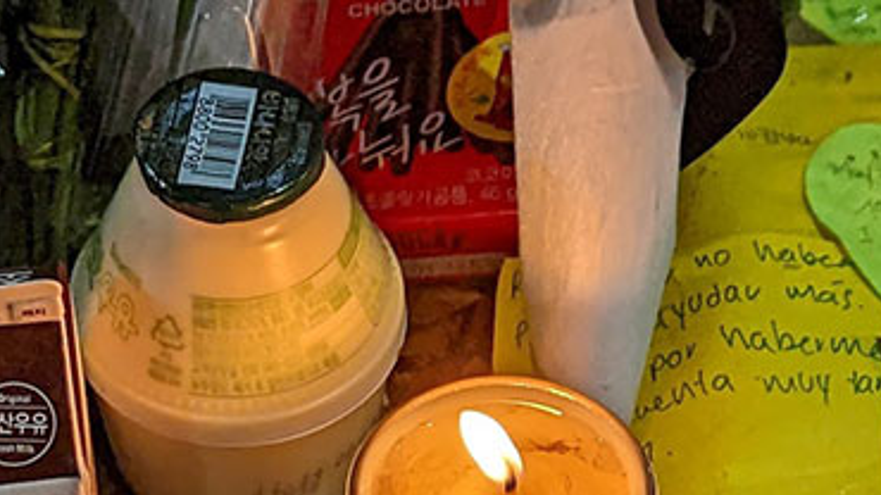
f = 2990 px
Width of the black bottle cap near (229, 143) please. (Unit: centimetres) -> 4.3 cm
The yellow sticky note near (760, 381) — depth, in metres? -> 0.769 m
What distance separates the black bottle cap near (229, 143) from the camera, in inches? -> 27.1 in
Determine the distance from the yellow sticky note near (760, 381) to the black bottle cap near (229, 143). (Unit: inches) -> 6.3 in
